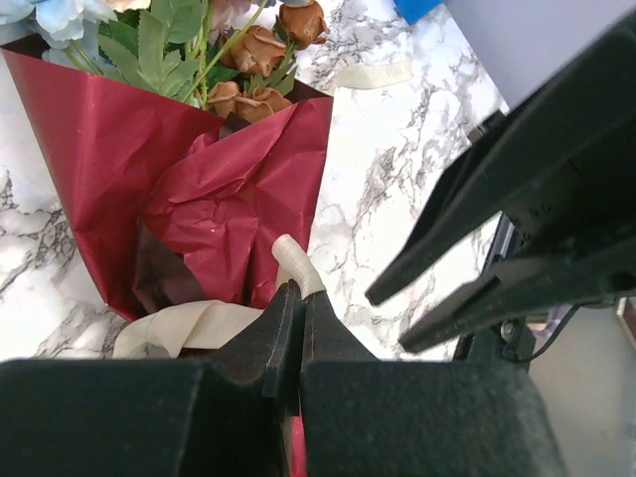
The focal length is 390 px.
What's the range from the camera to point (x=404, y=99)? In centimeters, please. 48.6 cm
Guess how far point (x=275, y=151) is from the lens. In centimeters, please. 28.0 cm
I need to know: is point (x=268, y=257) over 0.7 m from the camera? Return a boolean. false
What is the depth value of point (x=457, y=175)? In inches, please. 6.8 in
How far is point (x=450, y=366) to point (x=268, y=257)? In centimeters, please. 25.1 cm
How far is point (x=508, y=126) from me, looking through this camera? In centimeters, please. 14.4 cm
